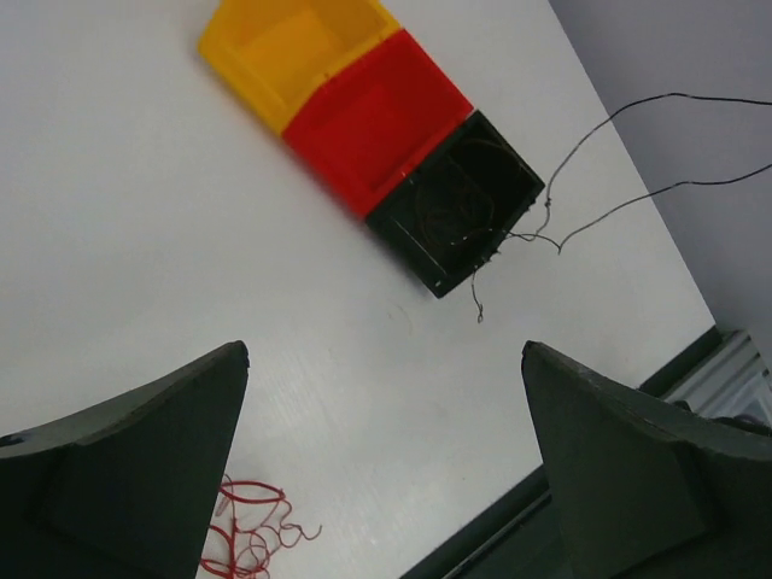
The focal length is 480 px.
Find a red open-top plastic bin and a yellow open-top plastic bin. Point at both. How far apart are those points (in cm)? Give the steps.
Red open-top plastic bin: pixel (368, 127), depth: about 55.8 cm
Yellow open-top plastic bin: pixel (278, 48), depth: about 53.8 cm
Offset in the image plane: about 13.2 cm
Depth offset = 55.8 - 53.8 = 2.0 cm
Distance = sqrt(offset in the image plane^2 + depth offset^2) = sqrt(13.2^2 + 2.0^2) = 13.4 cm
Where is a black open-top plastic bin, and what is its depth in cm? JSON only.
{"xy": [446, 220], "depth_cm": 57.2}
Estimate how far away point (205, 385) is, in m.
0.11
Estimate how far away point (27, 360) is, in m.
0.38
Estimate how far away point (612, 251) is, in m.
0.68
